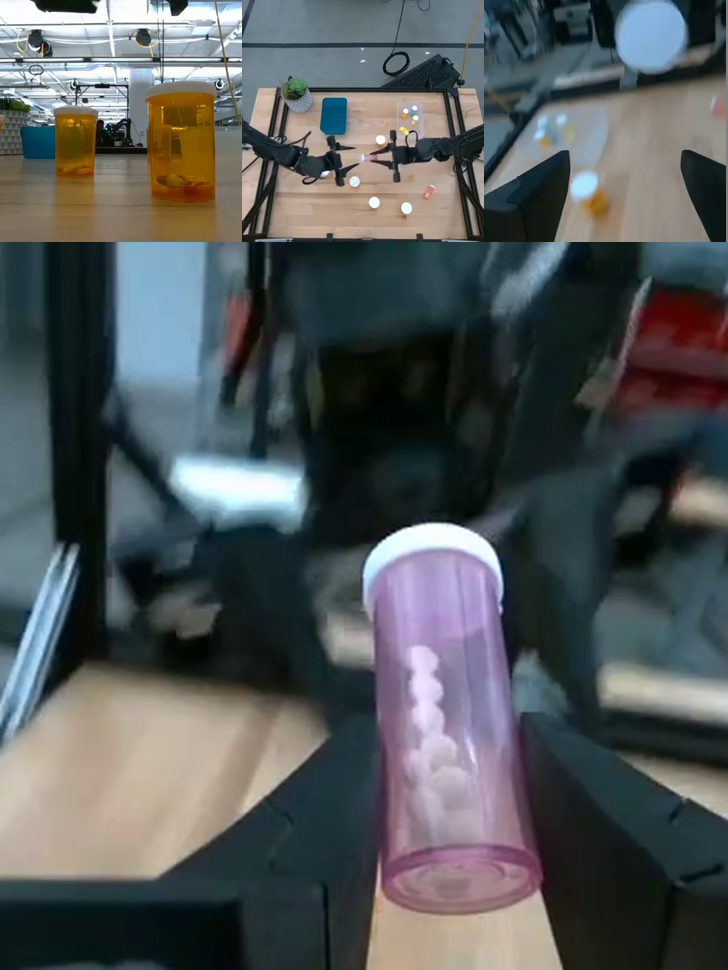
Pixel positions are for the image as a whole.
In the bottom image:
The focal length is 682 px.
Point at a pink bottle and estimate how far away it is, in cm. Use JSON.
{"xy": [439, 715], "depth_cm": 10.0}
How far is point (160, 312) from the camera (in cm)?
363.6
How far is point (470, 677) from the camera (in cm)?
10.5
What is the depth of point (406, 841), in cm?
8.9
